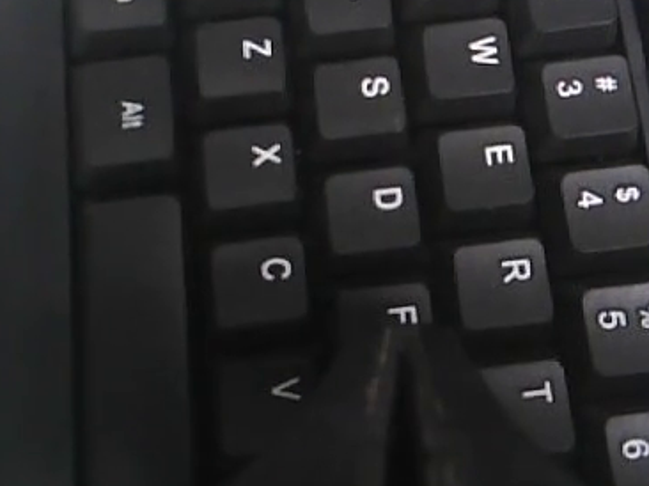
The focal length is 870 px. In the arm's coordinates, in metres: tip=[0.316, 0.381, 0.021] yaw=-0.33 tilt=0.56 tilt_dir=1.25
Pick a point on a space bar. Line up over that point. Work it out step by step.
Space bar: at (133, 295)
Spot straight below the gripper: (399, 429)
Gap right in the picture ≈ -0.042 m
Gap up in the picture ≈ 0.018 m
Picture right, in the arm's axes = (cos(yaw), sin(yaw)) = (cos(-0.33), sin(-0.33)) = (0.946, -0.324)
Picture up, in the arm's axes = (-sin(yaw), cos(yaw)) = (0.324, 0.946)
Move = gap right · picture right + gap up · picture up = -0.042 · (0.946, -0.324) + 0.018 · (0.324, 0.946) = (-0.034, 0.031) m
New position = tip + move = (0.316, 0.381) + (-0.034, 0.031) = (0.282, 0.412) m
Length of the move = √((-0.034)² + 0.031²) = 0.046 m
Already lined up (within 0.02 m)? 0.046 ≥ 0.02, so no
